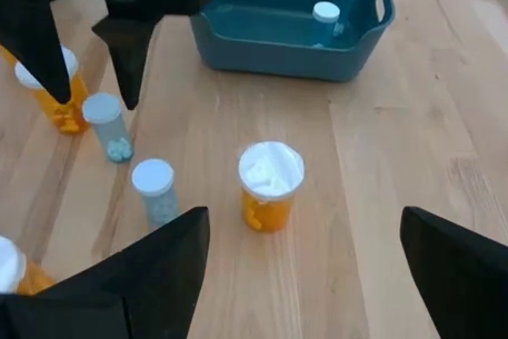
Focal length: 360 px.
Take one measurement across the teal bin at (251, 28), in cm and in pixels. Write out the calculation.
Actual size: about 18.7 cm
Edge pixels: (191, 18), (392, 18)
Apparent size = 392 - 191 = 201 px
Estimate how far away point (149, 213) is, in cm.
26.9
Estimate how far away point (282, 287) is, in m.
0.262
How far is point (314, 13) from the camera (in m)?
0.359
